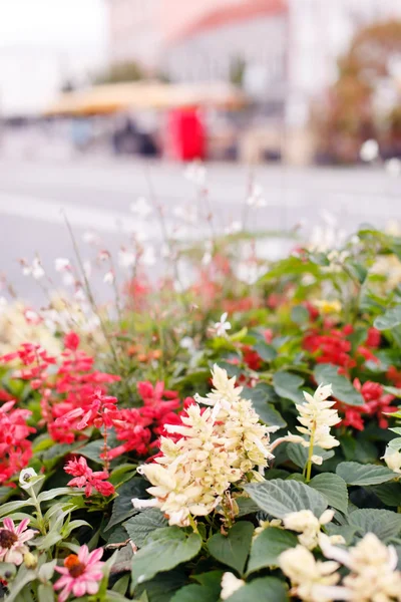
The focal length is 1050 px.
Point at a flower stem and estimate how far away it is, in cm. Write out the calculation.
Location: (310, 457)
Opposite edges: (307, 482), (314, 424)
Span in the image = √((314 − 307)² + (482 − 424)²) = 58 px
Actual span ≈ 4.2 cm
Distance from the camera = focal length × actual span / span in the image = 1050 × 4.2 / 58 = 76.0 cm
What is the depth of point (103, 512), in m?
0.786
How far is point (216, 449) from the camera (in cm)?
75.8
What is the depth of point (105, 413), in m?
0.773
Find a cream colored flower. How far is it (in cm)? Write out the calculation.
Location: (207, 453)
Opposite edges: (164, 513), (247, 400)
Span in the image = √((247 − 164)² + (513 − 400)²) = 140 px
Actual span ≈ 10.1 cm
Distance from the camera = focal length × actual span / span in the image = 1050 × 10.1 / 140 = 75.8 cm
